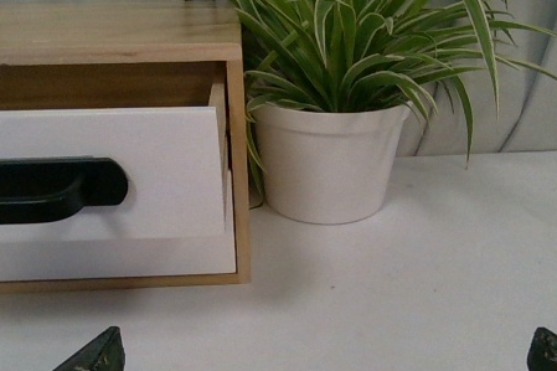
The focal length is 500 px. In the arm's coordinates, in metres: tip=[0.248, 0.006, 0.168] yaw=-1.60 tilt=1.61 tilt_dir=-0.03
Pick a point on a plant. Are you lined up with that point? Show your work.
Plant: at (344, 42)
Going straight down, the gripper lands: below the image
Gap right in the image ≈ 0.051 m
Gap up in the image ≈ 0.389 m
Image right, in the arm's axes = (cos(yaw), sin(yaw)) = (cos(-1.60), sin(-1.60)) = (-0.029, -1.000)
Image up, in the arm's axes = (-sin(yaw), cos(yaw)) = (1.000, -0.029)
Move = gap right × image right + gap up × image up = 0.051 × (-0.029, -1.000) + 0.389 × (1.000, -0.029) = (0.388, -0.062) m
New position = tip + move = (0.248, 0.006) + (0.388, -0.062) = (0.636, -0.056) m
Length of the move = √(0.388² + (-0.062)²) = 0.393 m
Lined up (within 0.02 m)? 0.393 ≥ 0.02, so no
